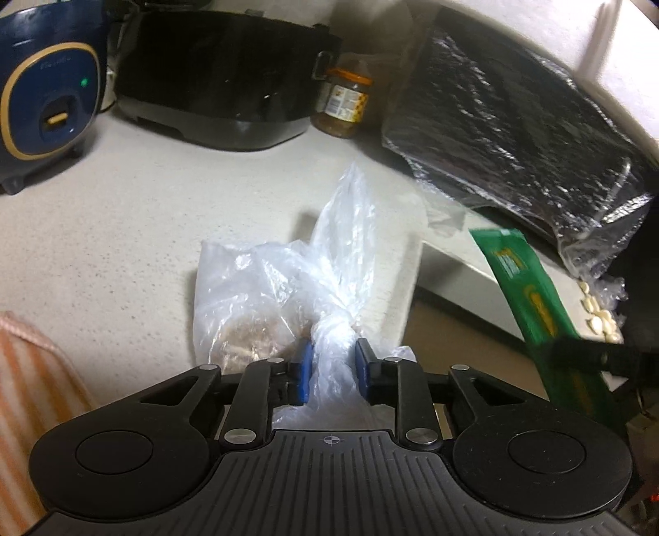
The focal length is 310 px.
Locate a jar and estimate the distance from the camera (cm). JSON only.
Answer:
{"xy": [346, 103], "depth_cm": 45.5}

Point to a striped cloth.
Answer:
(29, 379)

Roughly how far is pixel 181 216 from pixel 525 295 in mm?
279

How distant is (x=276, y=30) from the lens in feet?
0.814

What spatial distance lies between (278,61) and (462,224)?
314mm

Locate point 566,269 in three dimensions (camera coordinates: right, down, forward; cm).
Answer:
(42.3, 0.0, 43.0)

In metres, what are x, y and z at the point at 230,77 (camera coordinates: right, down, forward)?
(-0.109, -0.208, 0.272)

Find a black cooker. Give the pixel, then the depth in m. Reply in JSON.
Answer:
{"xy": [222, 82], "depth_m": 0.274}

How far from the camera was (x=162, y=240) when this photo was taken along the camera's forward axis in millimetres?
207

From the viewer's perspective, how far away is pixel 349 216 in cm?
19.7

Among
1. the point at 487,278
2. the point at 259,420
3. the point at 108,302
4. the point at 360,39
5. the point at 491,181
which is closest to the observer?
the point at 259,420

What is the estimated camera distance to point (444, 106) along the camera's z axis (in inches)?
14.34

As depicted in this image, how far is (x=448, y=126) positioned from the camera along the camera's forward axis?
37.8cm

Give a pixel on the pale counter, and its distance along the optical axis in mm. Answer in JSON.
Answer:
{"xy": [123, 231], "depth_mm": 200}

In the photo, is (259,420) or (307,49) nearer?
(259,420)

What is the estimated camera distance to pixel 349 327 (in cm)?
15.4

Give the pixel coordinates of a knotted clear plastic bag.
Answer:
[263, 288]

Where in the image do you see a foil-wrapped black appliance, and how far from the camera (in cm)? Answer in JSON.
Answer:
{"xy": [515, 136], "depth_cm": 34.5}

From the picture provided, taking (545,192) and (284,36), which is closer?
(284,36)

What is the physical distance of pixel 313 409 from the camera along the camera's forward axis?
0.422 feet

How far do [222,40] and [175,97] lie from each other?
9.0 centimetres

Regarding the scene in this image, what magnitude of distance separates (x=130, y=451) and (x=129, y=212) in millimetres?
229

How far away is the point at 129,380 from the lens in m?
0.129
